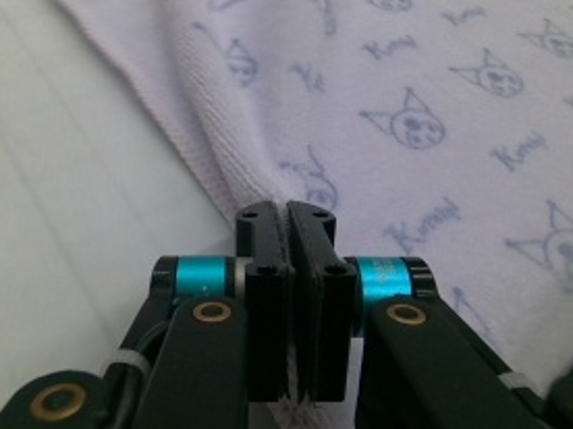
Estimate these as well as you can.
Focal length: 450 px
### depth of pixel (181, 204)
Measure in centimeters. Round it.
12 cm

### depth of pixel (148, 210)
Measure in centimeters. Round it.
12 cm

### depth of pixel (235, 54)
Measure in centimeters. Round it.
16 cm

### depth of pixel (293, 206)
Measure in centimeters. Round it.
10 cm

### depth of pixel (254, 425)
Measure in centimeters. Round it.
8 cm

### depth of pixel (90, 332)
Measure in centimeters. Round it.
9 cm

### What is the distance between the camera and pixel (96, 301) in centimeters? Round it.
10 cm

